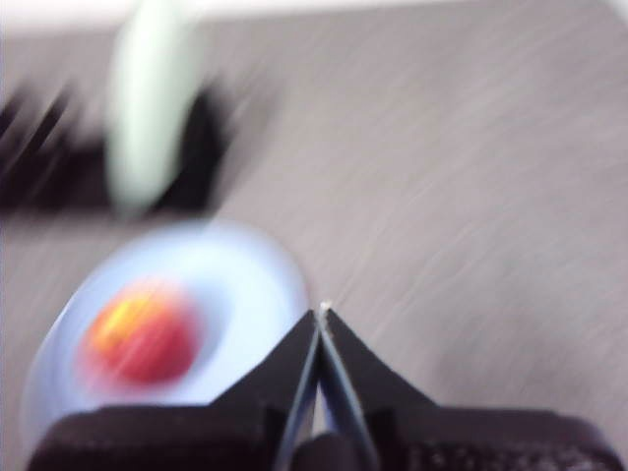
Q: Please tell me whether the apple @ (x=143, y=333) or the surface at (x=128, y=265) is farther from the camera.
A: the surface at (x=128, y=265)
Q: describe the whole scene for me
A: a blurry view looks down on a greyish surface, with a pale bluish round dish on the left holding a rounded red and yellow-orange item. behind it, a pale green elongated object stands in front of something black. dark gripper fingers show at the bottom edge.
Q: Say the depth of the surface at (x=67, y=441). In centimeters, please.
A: about 5.3 cm
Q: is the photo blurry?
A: yes, the whole scene looks smeared and out of focus.
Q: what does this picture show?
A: it's a blurry shot from above a gripper of a pale round dish with a red and yellow item in it, plus a pale green object and something black on a grey surface.
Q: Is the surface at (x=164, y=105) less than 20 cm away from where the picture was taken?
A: nope
